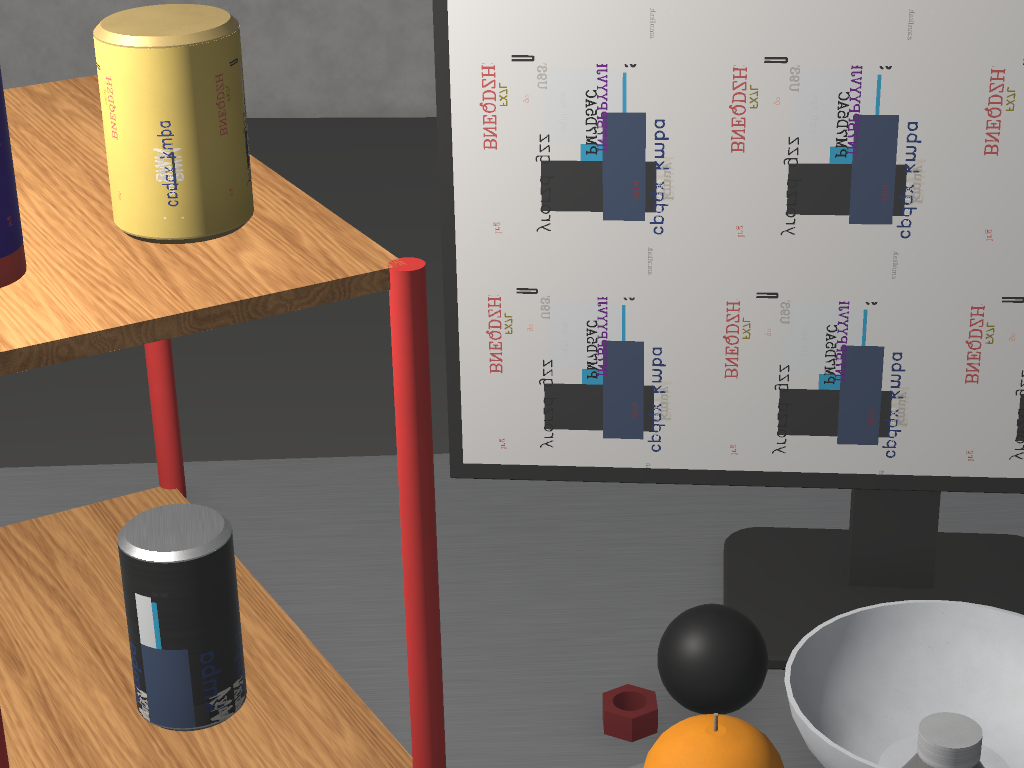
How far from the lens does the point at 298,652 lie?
125.6cm

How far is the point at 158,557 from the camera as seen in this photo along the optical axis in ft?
3.70

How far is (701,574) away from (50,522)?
46.3cm

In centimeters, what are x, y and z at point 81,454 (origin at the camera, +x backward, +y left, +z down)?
(-294.3, 63.7, 10.4)

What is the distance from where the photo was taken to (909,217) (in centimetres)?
119.7

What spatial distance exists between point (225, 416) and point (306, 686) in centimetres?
186.1

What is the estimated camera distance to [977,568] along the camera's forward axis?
4.386 feet

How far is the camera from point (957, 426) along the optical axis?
49.30 inches

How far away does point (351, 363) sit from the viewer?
3221 millimetres

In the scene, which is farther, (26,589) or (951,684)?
(26,589)

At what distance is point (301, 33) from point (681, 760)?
348.9 cm

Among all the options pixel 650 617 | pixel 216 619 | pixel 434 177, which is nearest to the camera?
pixel 216 619

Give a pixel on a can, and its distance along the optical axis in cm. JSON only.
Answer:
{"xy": [183, 616], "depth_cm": 114.3}

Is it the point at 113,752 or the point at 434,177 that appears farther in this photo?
the point at 434,177

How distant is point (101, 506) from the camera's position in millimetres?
1438

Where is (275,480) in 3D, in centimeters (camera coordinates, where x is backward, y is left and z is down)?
(-149.5, 17.8, 7.3)

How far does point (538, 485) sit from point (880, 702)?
1.220 feet

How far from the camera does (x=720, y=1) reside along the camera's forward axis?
45.42 inches
